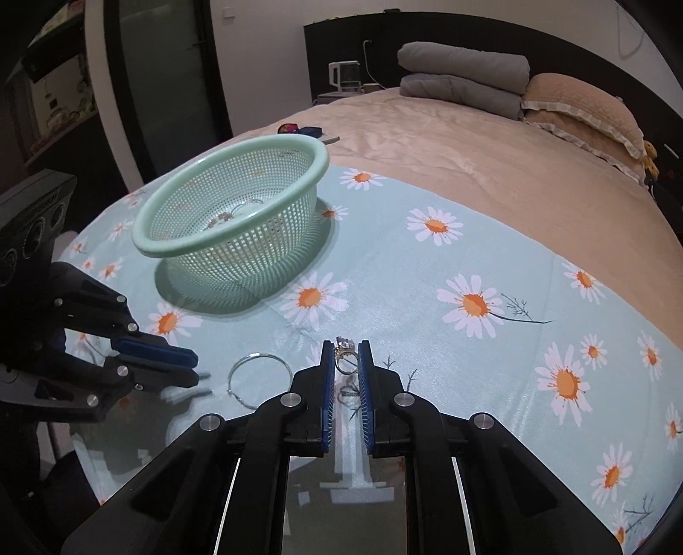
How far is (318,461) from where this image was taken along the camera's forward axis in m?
0.129

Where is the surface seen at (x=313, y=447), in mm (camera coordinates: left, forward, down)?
(8, 66, 48)

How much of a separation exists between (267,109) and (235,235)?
2023 millimetres

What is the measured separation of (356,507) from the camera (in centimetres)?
10.8

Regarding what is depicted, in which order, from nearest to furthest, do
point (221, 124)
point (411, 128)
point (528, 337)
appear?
point (528, 337)
point (411, 128)
point (221, 124)

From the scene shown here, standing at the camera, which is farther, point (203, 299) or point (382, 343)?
point (203, 299)

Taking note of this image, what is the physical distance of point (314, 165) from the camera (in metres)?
0.199

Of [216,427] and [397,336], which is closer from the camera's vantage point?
[216,427]

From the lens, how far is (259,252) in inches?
7.93

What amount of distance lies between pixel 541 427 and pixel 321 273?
0.215m

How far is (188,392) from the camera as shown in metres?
0.158

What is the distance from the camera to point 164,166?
126.4 centimetres

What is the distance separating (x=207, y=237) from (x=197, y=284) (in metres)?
0.096

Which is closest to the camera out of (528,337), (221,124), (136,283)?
(528,337)

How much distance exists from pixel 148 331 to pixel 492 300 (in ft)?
1.005

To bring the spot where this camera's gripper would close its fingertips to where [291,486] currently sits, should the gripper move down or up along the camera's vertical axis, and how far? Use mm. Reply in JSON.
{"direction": "down", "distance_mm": 82}

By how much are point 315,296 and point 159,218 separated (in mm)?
202

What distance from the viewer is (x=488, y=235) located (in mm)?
243

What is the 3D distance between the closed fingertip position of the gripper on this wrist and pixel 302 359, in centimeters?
5.6

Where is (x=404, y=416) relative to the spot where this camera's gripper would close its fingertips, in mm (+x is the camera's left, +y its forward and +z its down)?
(-19, -56, 5)

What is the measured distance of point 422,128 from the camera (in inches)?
20.98

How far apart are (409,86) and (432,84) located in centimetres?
11.8

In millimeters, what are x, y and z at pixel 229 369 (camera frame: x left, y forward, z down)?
(81, 171, 62)

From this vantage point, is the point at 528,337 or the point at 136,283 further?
the point at 136,283

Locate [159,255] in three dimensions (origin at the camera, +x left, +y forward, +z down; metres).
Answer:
(0.135, 0.162, -0.021)

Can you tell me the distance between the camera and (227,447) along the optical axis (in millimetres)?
64

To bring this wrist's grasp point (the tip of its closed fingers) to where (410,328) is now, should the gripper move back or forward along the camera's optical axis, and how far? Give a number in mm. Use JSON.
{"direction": "forward", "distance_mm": 55}
